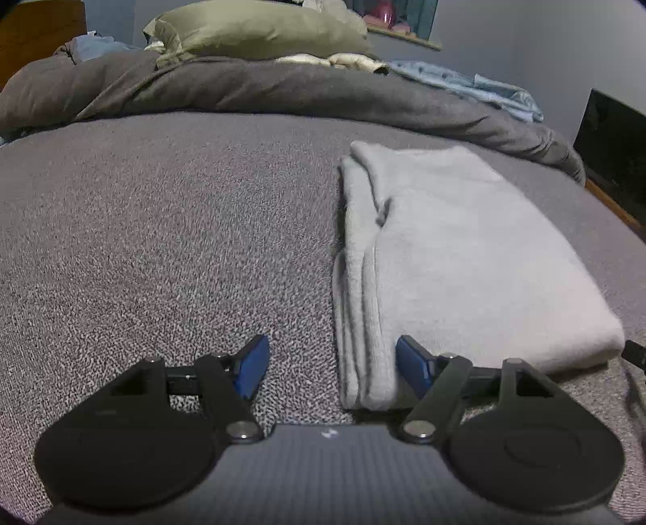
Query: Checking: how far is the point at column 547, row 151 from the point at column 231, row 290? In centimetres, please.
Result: ~90.8 centimetres
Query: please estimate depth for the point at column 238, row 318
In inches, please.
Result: ~7.1 inches
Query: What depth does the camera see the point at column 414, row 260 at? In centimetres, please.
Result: ~18.2 centimetres
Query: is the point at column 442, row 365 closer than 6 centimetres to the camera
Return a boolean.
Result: false
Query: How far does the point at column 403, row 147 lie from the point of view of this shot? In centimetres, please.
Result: ~47.9 centimetres
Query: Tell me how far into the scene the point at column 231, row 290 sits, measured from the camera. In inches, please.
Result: ~7.7 inches
